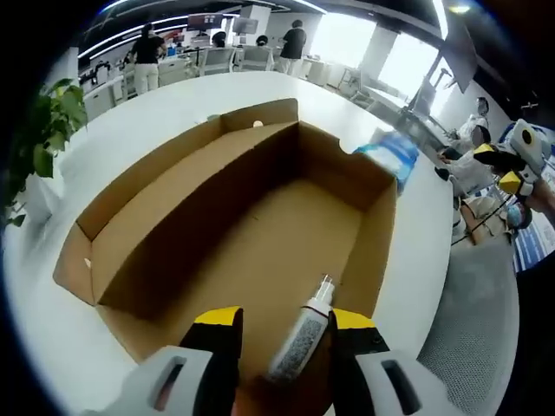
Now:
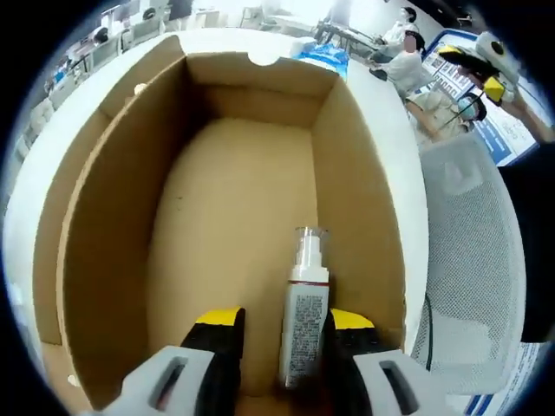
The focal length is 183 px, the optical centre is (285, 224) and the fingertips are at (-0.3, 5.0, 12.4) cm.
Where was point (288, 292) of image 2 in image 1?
[303, 311]
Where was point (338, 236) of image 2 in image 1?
[348, 291]
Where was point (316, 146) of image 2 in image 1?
[362, 225]
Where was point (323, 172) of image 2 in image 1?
[360, 247]
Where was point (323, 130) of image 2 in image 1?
[372, 218]
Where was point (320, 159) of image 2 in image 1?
[361, 236]
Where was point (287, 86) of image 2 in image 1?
[357, 174]
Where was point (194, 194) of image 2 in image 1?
[266, 224]
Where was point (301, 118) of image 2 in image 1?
[359, 201]
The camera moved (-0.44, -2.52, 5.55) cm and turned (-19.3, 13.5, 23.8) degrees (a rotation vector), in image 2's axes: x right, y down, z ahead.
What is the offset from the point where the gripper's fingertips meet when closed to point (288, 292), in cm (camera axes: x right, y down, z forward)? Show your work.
In image 1: (303, 311)
Lens distortion: small
With the camera's turn undone = (303, 311) rotated by (19.3, -13.5, -23.8) degrees = (279, 240)
Disparity in y = 240 - 292 = -52 px
Pixels from centre = 240 - 224 = 16 px
Depth = (focal length · move down - pixels from centre · move ahead) / disparity = (183 · (-2.52) - 16 · 5.55) / (-52) = (-461.16 - 88.8) / (-52) = -549.96 / (-52) = 10.6 cm
Right of the camera ≈ 0.1 cm
Down from the camera ≈ 4.1 cm
From the fingertips = (right, down, depth) - fingertips = (0.1, 4.1, 10.6) - (-0.3, 5.0, 12.4) = (0.4, -0.9, -1.8) cm
Between the fingers? yes
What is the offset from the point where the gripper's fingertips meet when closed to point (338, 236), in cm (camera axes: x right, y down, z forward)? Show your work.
In image 1: (348, 291)
Lens distortion: too large to triangulate
Depth ≈ 13.1 cm
Right of the camera = (x - centre x) · depth / focal length = (338 - 285) · 13.1 / 183 = 3.8 cm
Down from the camera = (y - centre y) · depth / focal length = (236 - 224) · 13.1 / 183 = 0.9 cm
From the fingertips = (right, down, depth) - fingertips = (3.8, 0.9, 13.1) - (-0.3, 5.0, 12.4) = (4.1, -4.1, 0.7) cm
Between the fingers? no
